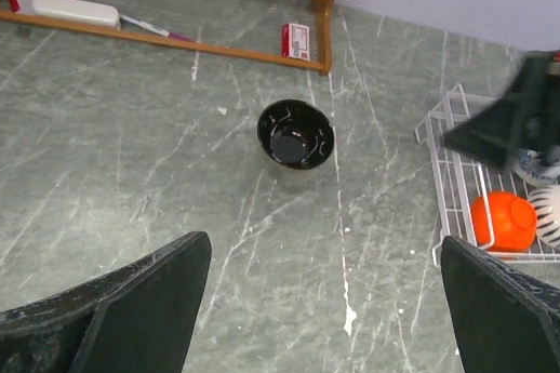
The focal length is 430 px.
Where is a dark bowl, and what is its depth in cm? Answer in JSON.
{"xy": [293, 131], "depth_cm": 64.5}
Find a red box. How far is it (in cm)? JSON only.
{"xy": [296, 34], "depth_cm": 71.4}
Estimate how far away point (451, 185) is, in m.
0.740
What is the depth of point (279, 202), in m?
0.618
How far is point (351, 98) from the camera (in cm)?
73.7
